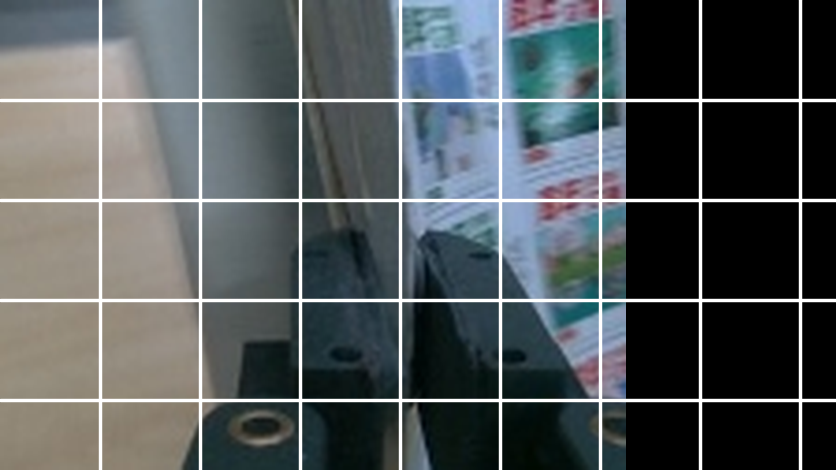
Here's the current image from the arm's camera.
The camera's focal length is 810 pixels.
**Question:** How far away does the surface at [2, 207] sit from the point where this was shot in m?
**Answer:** 0.318 metres

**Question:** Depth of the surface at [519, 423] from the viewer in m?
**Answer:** 0.073 metres

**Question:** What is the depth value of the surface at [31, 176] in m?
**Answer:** 0.337 metres

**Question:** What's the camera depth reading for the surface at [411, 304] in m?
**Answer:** 0.095 metres

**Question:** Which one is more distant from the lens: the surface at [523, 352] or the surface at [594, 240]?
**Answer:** The surface at [594, 240]

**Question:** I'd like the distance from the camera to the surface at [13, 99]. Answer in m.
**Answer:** 0.375 metres

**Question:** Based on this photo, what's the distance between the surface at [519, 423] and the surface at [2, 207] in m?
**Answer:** 0.285 metres

